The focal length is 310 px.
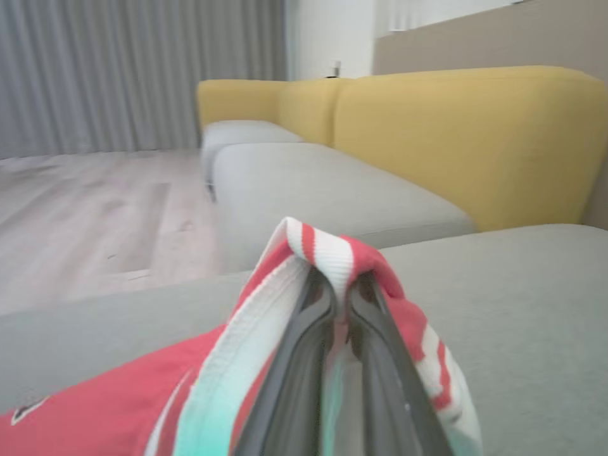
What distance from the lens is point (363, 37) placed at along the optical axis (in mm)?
1824

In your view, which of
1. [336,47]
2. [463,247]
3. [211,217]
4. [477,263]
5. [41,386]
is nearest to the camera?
[41,386]

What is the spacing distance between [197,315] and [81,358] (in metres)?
0.100

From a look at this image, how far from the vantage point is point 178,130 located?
11.135 feet

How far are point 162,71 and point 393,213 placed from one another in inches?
129.89

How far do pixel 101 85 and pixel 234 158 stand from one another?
2.661m

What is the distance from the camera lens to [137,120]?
325.6cm

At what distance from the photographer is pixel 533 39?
0.858 m

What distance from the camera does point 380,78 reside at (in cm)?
121.2

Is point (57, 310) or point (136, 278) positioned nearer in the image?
point (57, 310)

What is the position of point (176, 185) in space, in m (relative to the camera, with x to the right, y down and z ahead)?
(-0.831, -0.279, 2.148)

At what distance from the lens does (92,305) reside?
14.34 inches

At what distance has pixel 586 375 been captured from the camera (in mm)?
219

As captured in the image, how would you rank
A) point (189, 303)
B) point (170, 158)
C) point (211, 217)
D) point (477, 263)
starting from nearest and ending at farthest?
1. point (189, 303)
2. point (477, 263)
3. point (211, 217)
4. point (170, 158)

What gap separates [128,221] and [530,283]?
5.422 feet

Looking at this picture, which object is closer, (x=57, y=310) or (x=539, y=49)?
(x=57, y=310)

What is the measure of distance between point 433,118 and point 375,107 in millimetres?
368

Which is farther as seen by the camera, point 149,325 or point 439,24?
point 439,24

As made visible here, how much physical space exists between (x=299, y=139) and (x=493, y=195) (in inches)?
51.53

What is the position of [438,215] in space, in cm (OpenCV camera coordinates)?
(31.0, -2.9, 68.4)

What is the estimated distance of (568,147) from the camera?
61.8 centimetres

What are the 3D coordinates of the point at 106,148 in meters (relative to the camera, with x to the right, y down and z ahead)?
(-1.931, -0.778, 3.256)

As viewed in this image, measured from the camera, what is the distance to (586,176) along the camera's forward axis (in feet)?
2.236
